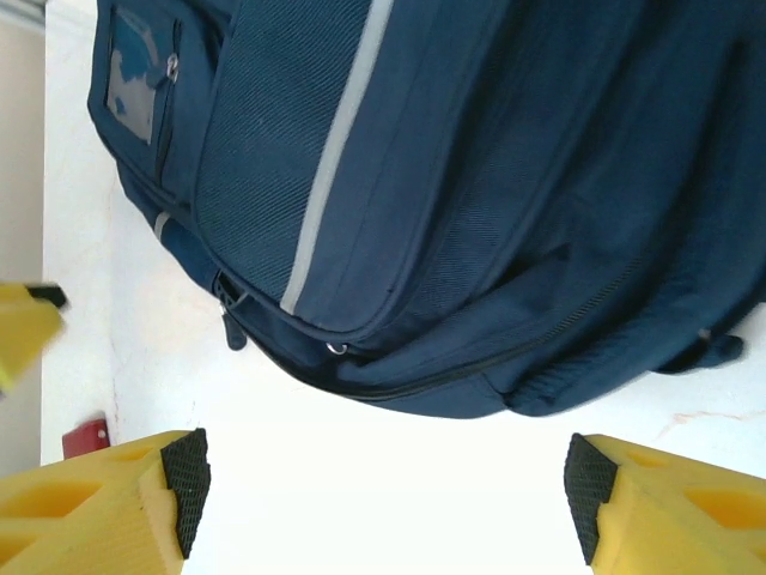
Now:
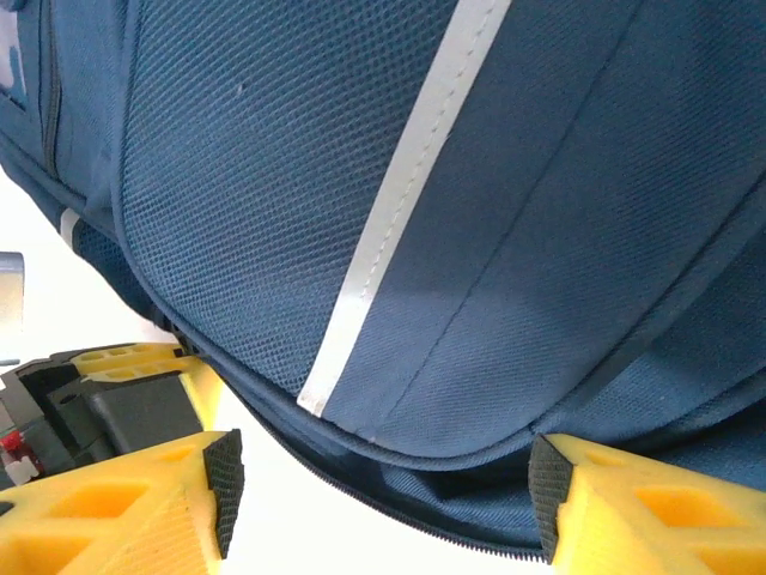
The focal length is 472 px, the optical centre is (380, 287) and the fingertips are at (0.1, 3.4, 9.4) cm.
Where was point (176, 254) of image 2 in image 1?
[222, 220]
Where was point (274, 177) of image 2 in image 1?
[273, 164]
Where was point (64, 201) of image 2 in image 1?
[161, 201]
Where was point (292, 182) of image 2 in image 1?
[282, 165]
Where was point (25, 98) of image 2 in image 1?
[150, 139]
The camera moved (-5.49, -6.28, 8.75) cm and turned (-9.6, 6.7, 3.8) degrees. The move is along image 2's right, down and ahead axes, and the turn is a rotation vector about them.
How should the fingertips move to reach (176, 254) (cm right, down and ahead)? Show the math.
In image 1: (222, 220)
Lens distortion: small
With the camera's turn undone = (222, 220) rotated by (9.6, -6.7, -3.8) degrees = (143, 145)
Disparity in y = 145 - 254 = -109 px
Pixels from centre = 145 - 287 = -142 px
Depth = (focal length · move down - pixels from centre · move ahead) / disparity = (472 · (-6.28) - (-142) · 8.75) / (-109) = (-2964.16 - (-1242.5)) / (-109) = -1721.66 / (-109) = 15.8 cm
Right of the camera = (x - centre x) · depth / focal length = (176 - 380) · 15.8 / 472 = -6.8 cm
Down from the camera = (y - centre y) · depth / focal length = (254 - 287) · 15.8 / 472 = -1.1 cm
From the fingertips = (right, down, depth) - fingertips = (-6.8, -1.1, 15.8) - (0.1, 3.4, 9.4) = (-6.9, -4.5, 6.4) cm
Between the fingers? no
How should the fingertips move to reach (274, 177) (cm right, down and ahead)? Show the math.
In image 1: (273, 164)
Lens distortion: small
With the camera's turn undone = (273, 164) rotated by (9.6, -6.7, -3.8) degrees = (193, 79)
Disparity in y = 79 - 177 = -98 px
Pixels from centre = 79 - 287 = -208 px
Depth = (focal length · move down - pixels from centre · move ahead) / disparity = (472 · (-6.28) - (-208) · 8.75) / (-98) = (-2964.16 - (-1820)) / (-98) = -1144.16 / (-98) = 11.7 cm
Right of the camera = (x - centre x) · depth / focal length = (274 - 380) · 11.7 / 472 = -2.6 cm
Down from the camera = (y - centre y) · depth / focal length = (177 - 287) · 11.7 / 472 = -2.7 cm
From the fingertips = (right, down, depth) - fingertips = (-2.6, -2.7, 11.7) - (0.1, 3.4, 9.4) = (-2.7, -6.1, 2.3) cm
Between the fingers? no
